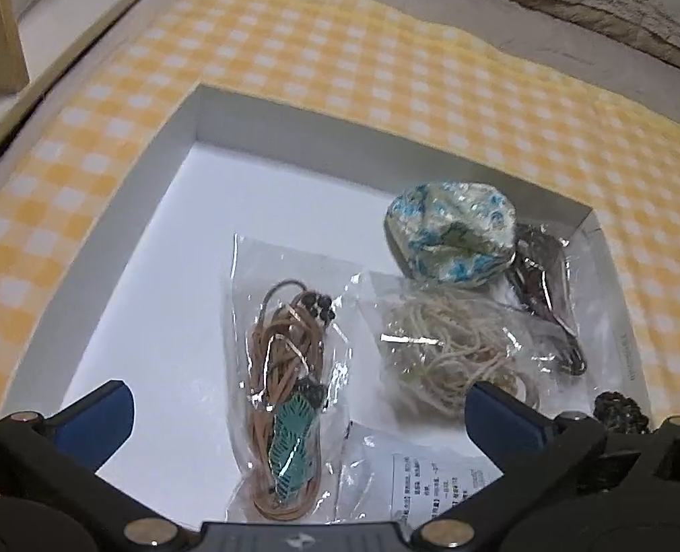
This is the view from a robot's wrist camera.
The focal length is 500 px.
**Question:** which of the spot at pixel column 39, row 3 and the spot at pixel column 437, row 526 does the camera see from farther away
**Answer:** Of the spot at pixel column 39, row 3 and the spot at pixel column 437, row 526, the one sitting further away is the spot at pixel column 39, row 3.

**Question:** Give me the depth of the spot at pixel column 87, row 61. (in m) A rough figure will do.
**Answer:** From where the picture was taken, the spot at pixel column 87, row 61 is about 0.39 m away.

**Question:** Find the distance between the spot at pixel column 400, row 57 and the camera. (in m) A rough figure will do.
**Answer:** The distance from the camera to the spot at pixel column 400, row 57 comes out to 0.53 m.

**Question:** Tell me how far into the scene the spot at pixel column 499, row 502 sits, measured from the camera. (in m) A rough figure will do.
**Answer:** Looking through the camera, the spot at pixel column 499, row 502 is about 0.07 m away.

